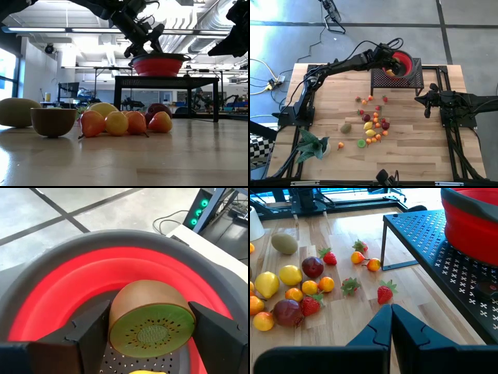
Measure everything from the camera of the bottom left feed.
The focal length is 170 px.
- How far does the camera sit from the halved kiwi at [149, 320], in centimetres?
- It's 8.1cm away.
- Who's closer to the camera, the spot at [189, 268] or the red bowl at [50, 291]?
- The red bowl at [50, 291] is the nearer one.
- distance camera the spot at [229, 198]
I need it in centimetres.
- 212.4cm from the camera.
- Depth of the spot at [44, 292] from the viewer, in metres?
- Maybe 0.142m.
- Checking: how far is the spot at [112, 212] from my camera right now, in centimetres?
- I'd say 199.8cm.
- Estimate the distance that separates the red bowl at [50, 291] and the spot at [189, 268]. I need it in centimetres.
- Somewhere around 13.8cm.
